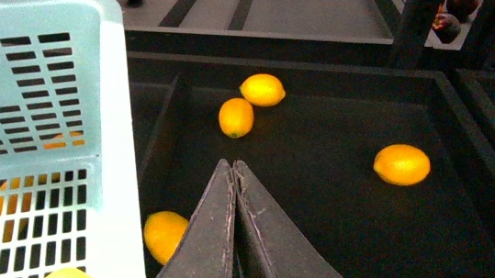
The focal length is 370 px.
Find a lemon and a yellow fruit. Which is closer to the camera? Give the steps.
Lemon: pixel (263, 91), depth ≈ 75.0 cm
Yellow fruit: pixel (401, 164), depth ≈ 57.9 cm
Comparison: 57.9 < 75.0
Answer: yellow fruit
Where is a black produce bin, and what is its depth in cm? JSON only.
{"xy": [410, 247], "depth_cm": 51.7}
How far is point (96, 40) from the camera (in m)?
0.307
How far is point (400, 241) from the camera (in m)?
0.524
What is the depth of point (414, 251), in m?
0.512
